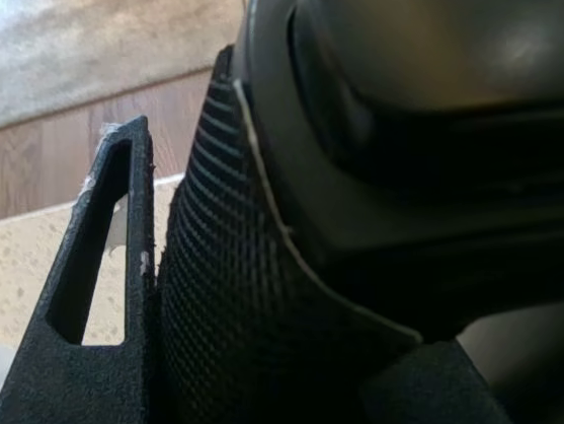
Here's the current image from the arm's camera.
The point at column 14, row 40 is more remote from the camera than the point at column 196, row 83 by 0.9 feet.
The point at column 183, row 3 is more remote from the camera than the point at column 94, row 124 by 1.0 feet.
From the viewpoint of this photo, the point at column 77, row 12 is 6.4 feet away.
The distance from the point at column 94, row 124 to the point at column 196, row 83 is 0.9 feet.
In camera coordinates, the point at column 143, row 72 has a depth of 5.6 feet.
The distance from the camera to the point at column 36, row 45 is 6.2 feet.
